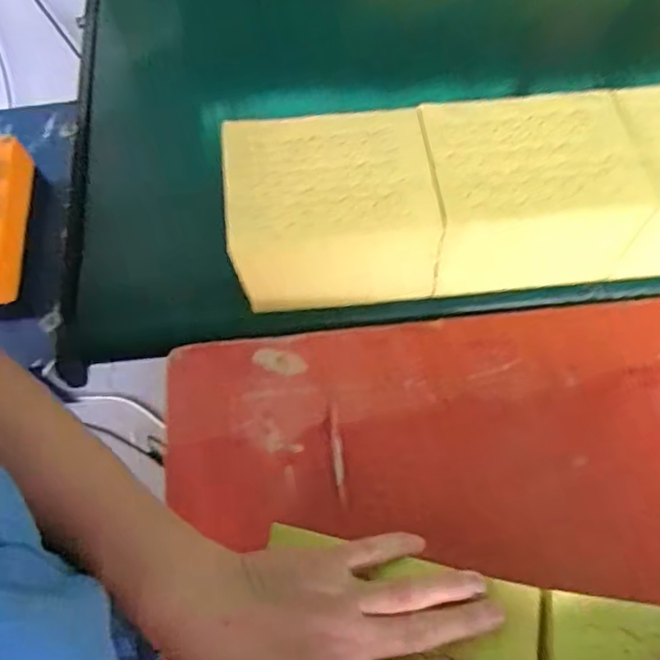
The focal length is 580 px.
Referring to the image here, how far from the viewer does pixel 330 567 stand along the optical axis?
326mm

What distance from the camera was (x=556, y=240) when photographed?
18.72 inches

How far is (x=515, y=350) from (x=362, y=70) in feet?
2.128

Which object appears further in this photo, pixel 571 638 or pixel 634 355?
pixel 634 355

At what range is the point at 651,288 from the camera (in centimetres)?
54.7

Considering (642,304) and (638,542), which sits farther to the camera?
(642,304)

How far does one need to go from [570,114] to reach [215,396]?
37.6 centimetres

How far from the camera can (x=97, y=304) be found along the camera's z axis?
2.004 ft

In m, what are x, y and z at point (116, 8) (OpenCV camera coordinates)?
(-0.250, -0.377, 0.675)

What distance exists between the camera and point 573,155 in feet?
1.518

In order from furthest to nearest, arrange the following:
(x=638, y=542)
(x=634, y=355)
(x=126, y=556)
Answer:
(x=634, y=355)
(x=638, y=542)
(x=126, y=556)

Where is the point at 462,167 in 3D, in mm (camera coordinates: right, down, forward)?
(103, -126, 456)

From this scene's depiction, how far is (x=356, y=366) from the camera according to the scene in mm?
502

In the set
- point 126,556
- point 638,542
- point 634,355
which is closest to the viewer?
point 126,556

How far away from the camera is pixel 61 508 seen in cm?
29.6

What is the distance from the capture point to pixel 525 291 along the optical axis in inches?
21.31

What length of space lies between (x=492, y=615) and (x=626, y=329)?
1.016 feet

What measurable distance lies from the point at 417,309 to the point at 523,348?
9.9cm

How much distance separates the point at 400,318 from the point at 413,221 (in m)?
0.124

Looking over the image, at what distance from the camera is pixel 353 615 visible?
1.017 feet

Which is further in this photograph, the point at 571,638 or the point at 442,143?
the point at 442,143

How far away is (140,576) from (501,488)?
29.3 centimetres

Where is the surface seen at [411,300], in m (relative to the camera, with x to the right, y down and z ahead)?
(0.075, -0.027, 0.534)
